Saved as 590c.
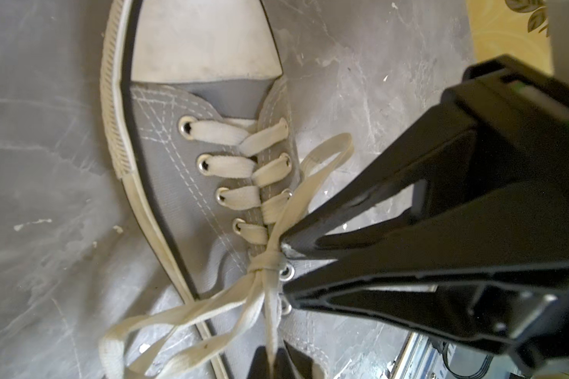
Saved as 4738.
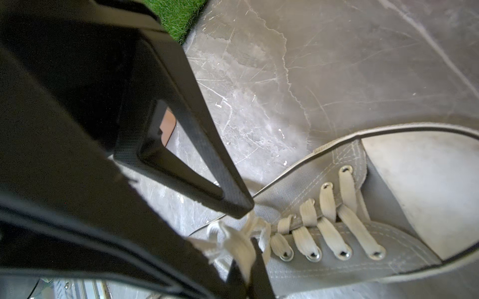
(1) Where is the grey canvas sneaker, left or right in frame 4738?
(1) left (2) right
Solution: (2)
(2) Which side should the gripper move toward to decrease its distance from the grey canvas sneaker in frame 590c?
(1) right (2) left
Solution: (2)
